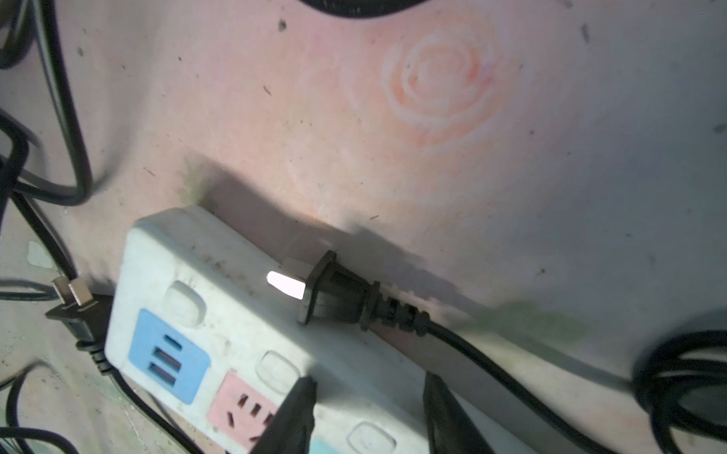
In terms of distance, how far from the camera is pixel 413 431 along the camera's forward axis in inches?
3.54

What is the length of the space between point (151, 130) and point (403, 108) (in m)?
0.11

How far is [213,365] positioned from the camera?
100 millimetres

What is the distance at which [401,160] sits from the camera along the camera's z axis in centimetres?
9.7

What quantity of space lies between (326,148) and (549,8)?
7.7cm

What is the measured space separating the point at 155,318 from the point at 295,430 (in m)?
0.07

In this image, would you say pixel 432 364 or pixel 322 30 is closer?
pixel 322 30

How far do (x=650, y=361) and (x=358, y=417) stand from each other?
0.345 feet

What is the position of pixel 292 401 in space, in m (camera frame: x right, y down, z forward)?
(-0.021, 0.048, 0.078)

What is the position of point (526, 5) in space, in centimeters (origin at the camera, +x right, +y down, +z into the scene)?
(4.6, -5.9, 7.8)

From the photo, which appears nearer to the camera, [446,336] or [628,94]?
[628,94]

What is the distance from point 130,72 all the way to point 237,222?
0.07 meters

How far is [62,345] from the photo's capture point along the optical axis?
0.18 metres

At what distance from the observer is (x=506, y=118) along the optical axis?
86mm

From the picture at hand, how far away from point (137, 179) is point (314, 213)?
0.09 metres

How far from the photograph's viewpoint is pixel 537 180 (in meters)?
0.09

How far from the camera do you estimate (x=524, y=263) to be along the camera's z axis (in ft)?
0.32

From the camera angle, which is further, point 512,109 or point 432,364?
point 432,364

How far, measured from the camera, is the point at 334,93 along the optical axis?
96mm

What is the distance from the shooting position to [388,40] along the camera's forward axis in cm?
8.8

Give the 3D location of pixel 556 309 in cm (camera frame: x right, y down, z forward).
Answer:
(7.1, 2.8, 9.8)
